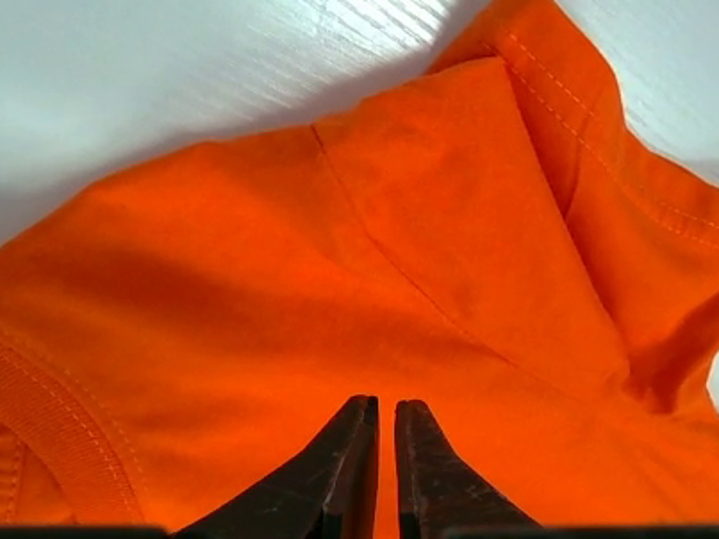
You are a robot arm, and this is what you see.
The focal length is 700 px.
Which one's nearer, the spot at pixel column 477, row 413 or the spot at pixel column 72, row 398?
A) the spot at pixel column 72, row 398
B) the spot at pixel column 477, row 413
A
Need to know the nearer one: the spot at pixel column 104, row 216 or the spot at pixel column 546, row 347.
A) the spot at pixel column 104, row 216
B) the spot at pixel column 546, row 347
A
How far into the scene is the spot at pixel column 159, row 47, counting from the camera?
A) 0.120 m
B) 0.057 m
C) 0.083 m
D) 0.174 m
D
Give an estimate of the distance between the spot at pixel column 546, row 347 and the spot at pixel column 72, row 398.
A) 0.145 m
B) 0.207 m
A
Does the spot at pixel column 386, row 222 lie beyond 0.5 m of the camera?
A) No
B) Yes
A
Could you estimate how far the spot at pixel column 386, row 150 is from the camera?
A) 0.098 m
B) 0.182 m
B
